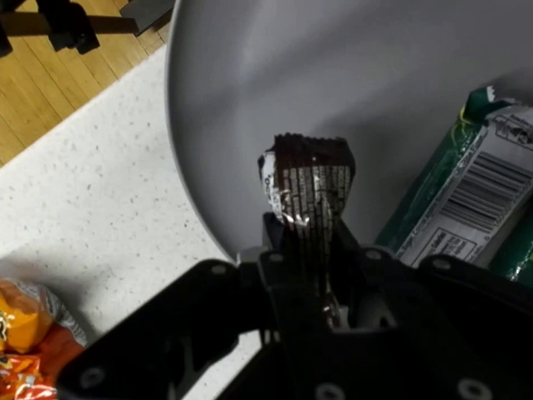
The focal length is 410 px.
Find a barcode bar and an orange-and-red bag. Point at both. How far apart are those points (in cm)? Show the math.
Barcode bar: at (494, 181), depth: about 17.3 cm
Orange-and-red bag: at (9, 318), depth: about 24.9 cm
Gap in the image plane: about 26.2 cm
Depth gap = 24.9 - 17.3 = 7.6 cm
Distance = sqrt(gap in the image plane^2 + depth gap^2) = sqrt(26.2^2 + 7.6^2) = 27.3 cm
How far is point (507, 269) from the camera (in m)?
0.194
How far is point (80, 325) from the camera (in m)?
0.308
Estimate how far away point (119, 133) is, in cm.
23.6
